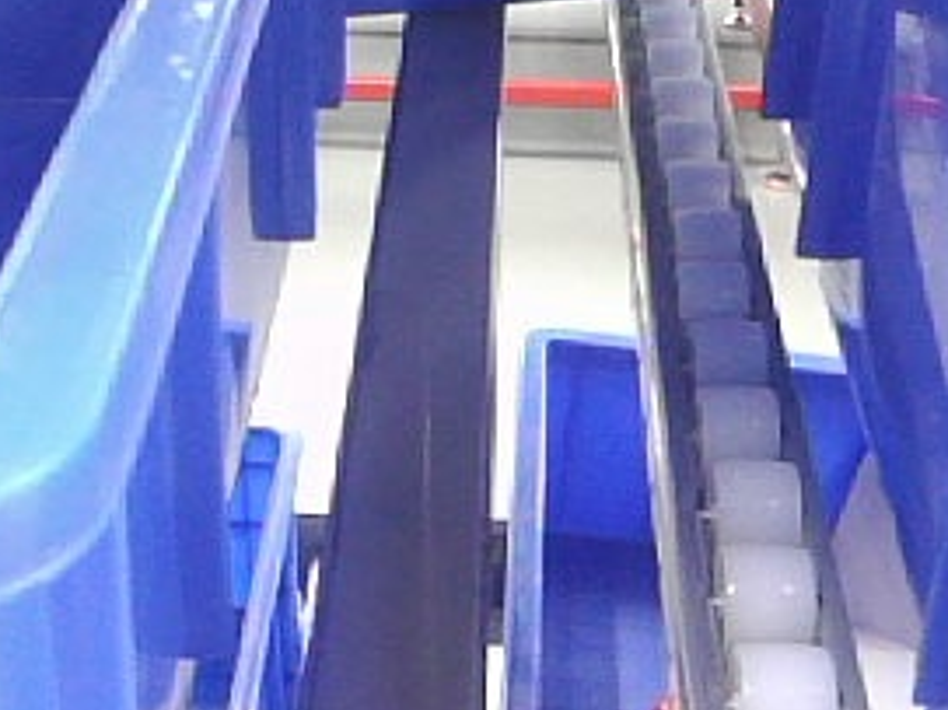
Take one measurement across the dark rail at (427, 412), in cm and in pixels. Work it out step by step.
Actual size ~ 3.8 cm
Edge pixels: (343, 410), (490, 414)
Size in the image = sqrt((490 - 343)**2 + (414 - 410)**2) = 147 px
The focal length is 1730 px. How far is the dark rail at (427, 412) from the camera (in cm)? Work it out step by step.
Depth = focal length * actual size / size in the image = 1730 * 3.8 / 147 = 44.7 cm
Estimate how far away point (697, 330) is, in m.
0.522
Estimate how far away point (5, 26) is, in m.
0.605
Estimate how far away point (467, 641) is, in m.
0.371
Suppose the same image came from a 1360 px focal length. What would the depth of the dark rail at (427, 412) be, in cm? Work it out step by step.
Depth = focal length * actual size / size in the image = 1360 * 3.8 / 147 = 35.2 cm
